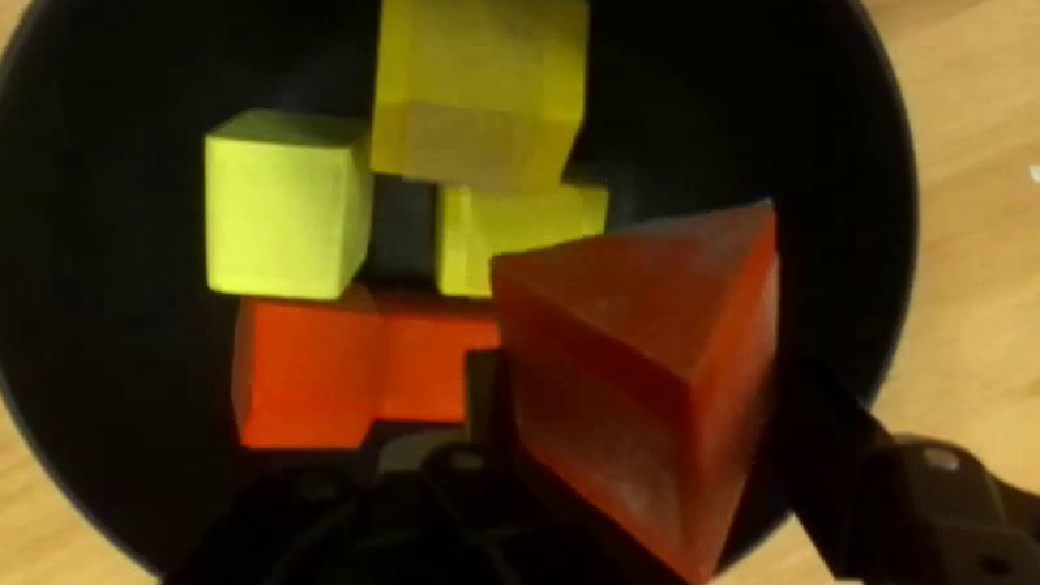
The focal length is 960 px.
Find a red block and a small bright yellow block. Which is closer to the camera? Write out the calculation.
Red block: at (633, 306), depth ≈ 14.1 cm
Small bright yellow block: at (286, 169), depth ≈ 19.5 cm
Compare the depths: 14.1 < 19.5
Closer: red block
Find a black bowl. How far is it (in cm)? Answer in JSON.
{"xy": [198, 18], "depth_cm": 18.7}
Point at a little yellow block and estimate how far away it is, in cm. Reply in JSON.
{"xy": [495, 221], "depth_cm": 21.2}
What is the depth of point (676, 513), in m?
0.145
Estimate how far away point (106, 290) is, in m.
0.196
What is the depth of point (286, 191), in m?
0.197
